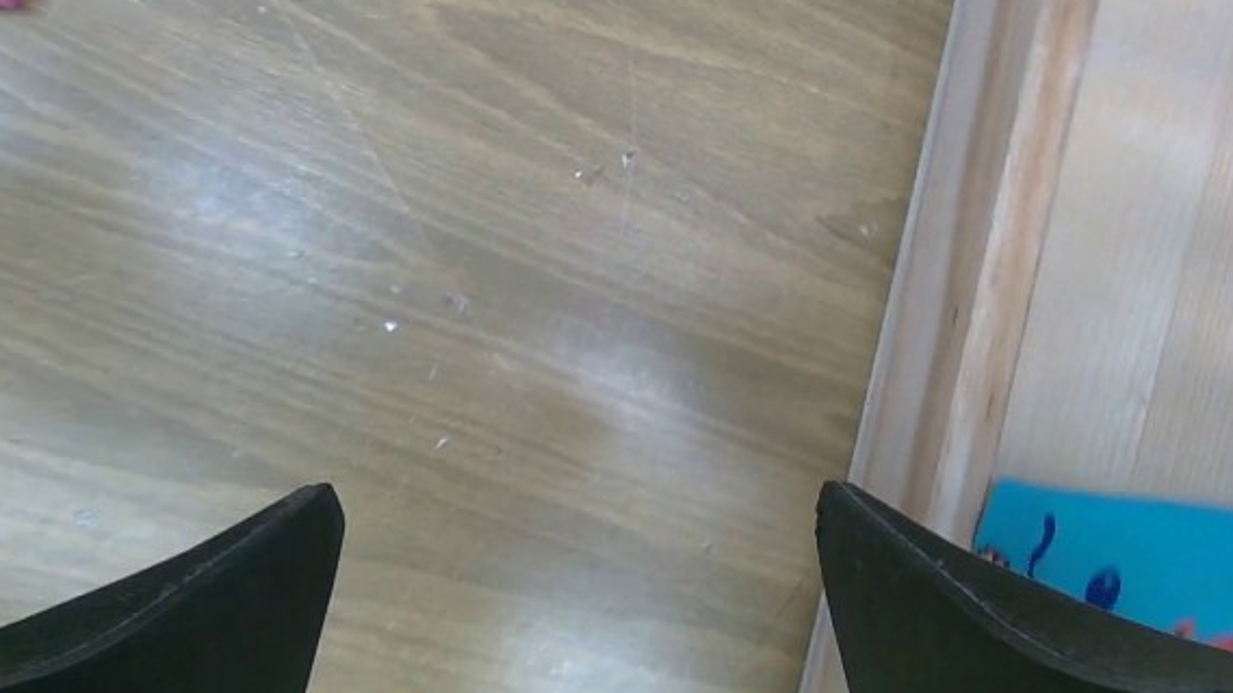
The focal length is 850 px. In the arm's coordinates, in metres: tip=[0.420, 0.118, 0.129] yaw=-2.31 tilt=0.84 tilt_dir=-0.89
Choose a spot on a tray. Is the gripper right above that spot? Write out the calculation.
Tray: pixel (1123, 193)
Spot straight below the gripper: (525, 441)
Error right in the picture ≈ 0.201 m
Error up in the picture ≈ 0.079 m
Picture right, in the arm's axes = (cos(yaw), sin(yaw)) = (cos(-2.31), sin(-2.31)) = (-0.674, -0.739)
Picture up, in the arm's axes = (-sin(yaw), cos(yaw)) = (0.739, -0.674)
Move = error right · picture right + error up · picture up = 0.201 · (-0.674, -0.739) + 0.079 · (0.739, -0.674) = (-0.077, -0.202) m
Target = tip + move = (0.420, 0.118) + (-0.077, -0.202) = (0.343, -0.084) m
Distance to move = √((-0.077)² + (-0.202)²) = 0.216 m
Lined up (within 0.02 m)? 0.216 ≥ 0.02, so no
